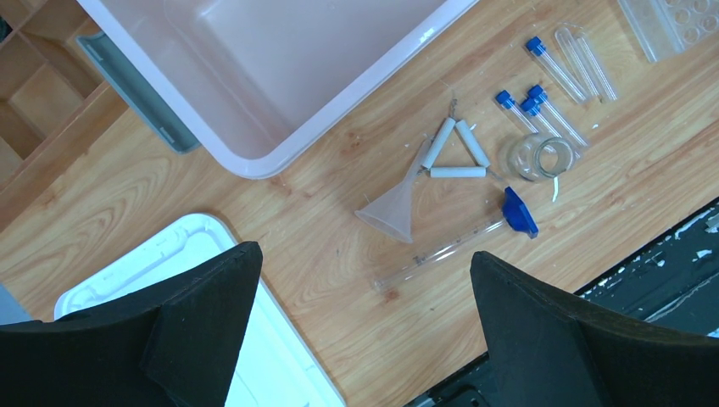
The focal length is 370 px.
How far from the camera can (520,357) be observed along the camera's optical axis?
0.100 metres

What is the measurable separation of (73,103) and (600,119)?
0.546 meters

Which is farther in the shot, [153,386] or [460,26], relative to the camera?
[460,26]

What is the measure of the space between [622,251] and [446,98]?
0.250 metres

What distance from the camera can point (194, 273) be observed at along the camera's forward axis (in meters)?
0.106

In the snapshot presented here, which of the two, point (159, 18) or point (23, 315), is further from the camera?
point (23, 315)

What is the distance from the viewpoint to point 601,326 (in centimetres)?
7.3

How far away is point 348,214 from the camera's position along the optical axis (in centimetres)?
39.0

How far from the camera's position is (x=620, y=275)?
39.3cm

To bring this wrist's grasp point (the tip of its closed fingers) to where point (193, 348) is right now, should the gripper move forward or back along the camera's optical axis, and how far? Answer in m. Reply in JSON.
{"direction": "back", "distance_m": 0.056}

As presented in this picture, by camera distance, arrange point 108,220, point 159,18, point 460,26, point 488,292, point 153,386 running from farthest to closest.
point 108,220 > point 460,26 > point 159,18 > point 488,292 > point 153,386

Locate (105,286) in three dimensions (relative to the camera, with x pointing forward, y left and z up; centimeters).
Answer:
(39.9, 28.7, -8.7)

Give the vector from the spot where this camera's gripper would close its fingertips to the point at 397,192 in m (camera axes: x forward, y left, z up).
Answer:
(0.209, -0.031, 0.033)

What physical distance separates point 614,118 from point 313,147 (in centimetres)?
31.1

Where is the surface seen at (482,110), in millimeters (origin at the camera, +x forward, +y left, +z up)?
(374, -120, 99)

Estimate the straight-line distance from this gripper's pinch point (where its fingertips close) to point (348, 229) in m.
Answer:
0.243

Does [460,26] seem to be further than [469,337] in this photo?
No

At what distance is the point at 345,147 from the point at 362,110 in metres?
0.041

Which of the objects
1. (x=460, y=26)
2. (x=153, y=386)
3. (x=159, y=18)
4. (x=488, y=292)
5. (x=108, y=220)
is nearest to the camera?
(x=153, y=386)

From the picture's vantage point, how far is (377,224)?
0.363m

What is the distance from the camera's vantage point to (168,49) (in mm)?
272

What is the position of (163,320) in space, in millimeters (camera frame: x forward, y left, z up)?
(79, 44, -25)

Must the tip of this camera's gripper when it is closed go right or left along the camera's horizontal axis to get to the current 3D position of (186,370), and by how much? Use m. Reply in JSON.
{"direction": "left", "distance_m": 0.044}

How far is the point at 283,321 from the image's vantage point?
397 millimetres

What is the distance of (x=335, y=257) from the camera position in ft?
1.301

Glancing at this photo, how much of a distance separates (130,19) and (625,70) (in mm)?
440

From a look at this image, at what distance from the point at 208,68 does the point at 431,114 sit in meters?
0.217
